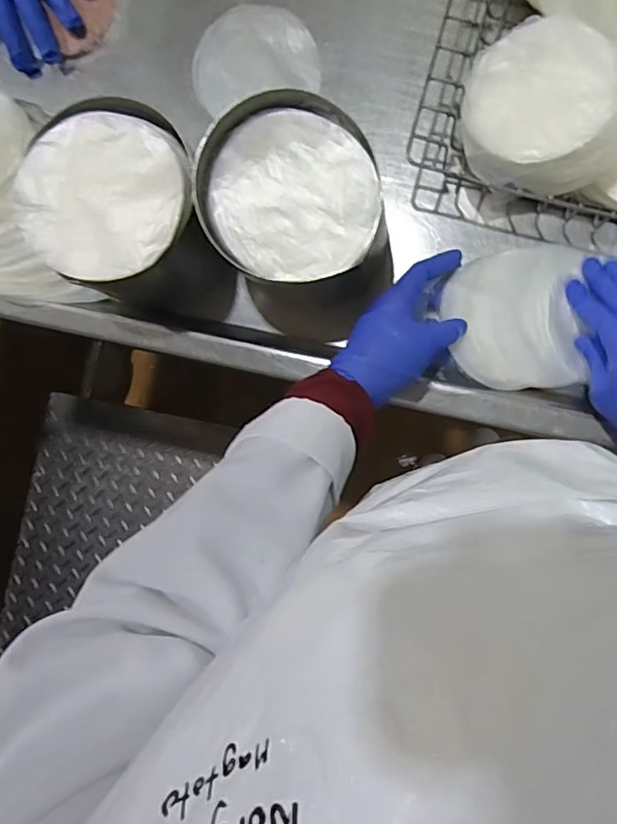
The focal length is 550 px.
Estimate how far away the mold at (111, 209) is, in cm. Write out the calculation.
Opposite edges: (127, 98), (127, 306)
Actual span ≈ 17.4 cm
Span in the image = 306 − 98 = 208 px
Depth = focal length × actual span / span in the image = 550 × 17.4 / 208 = 46.0 cm
